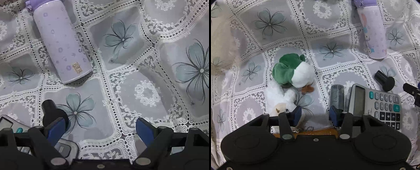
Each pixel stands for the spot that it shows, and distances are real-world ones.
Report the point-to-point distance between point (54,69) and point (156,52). 0.203 metres
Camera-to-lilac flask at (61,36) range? 0.222 metres
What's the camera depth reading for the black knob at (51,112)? 0.187 metres
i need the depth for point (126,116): 0.198 metres
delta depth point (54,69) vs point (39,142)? 0.219 metres
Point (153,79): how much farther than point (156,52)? 0.030 metres
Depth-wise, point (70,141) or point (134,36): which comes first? point (70,141)
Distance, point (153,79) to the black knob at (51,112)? 0.161 metres
